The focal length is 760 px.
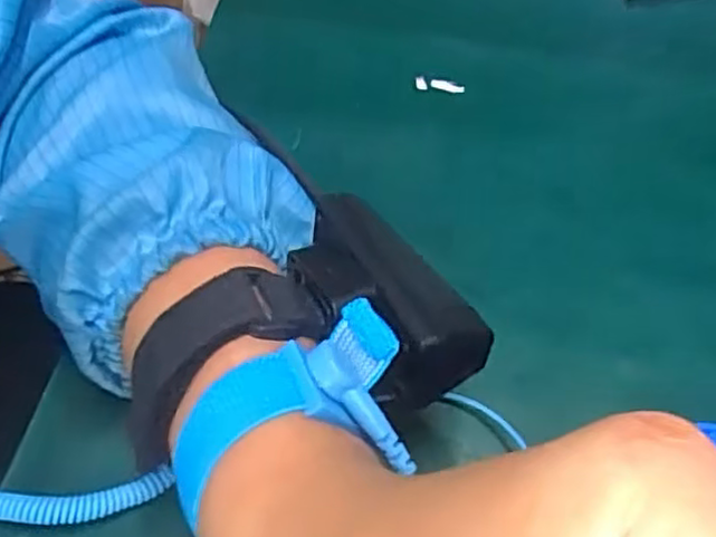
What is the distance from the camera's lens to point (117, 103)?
279 mm

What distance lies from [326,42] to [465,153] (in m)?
0.11

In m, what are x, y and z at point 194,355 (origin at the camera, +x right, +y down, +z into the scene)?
(-0.043, 0.023, 0.208)

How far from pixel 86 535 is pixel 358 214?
14.1cm

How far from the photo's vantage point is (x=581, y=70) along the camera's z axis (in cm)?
41.1

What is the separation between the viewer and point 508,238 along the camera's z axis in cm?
35.0

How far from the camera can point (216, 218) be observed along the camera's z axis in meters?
0.24

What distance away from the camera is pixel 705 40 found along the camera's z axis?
0.41 m

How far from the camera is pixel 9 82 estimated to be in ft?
0.93

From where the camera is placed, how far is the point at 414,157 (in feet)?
1.23

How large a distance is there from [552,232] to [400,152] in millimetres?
85

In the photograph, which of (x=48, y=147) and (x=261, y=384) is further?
(x=48, y=147)

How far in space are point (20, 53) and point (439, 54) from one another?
0.21 m

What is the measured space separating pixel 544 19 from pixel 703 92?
0.10 metres

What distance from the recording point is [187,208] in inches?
9.40

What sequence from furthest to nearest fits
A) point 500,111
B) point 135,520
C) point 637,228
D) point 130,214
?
point 500,111 → point 637,228 → point 135,520 → point 130,214

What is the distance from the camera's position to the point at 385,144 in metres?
0.38

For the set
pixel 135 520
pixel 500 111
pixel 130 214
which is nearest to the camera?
pixel 130 214

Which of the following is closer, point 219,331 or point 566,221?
point 219,331

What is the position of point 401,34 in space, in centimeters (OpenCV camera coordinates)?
(2.5, -13.1, 41.7)

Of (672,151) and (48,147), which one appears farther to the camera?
(672,151)

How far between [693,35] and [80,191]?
1.107 feet

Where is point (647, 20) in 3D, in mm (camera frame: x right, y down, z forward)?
(166, -142, 420)
